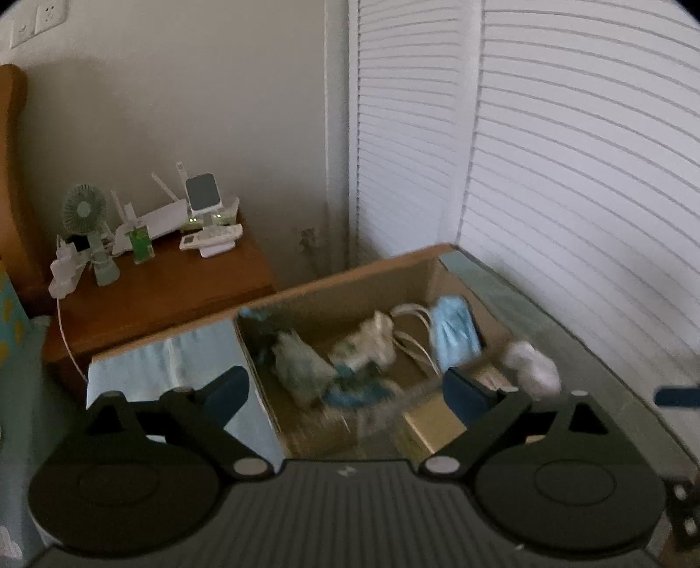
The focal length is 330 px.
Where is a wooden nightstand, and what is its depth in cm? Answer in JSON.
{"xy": [162, 284], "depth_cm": 53.3}
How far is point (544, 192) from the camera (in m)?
0.349
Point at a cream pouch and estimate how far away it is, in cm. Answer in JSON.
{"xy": [363, 341], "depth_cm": 30.7}
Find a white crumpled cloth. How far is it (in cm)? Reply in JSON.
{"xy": [532, 367], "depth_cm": 27.1}
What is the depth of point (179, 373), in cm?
31.5
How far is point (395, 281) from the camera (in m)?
0.348
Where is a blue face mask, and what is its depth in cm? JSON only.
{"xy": [453, 328], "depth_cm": 30.8}
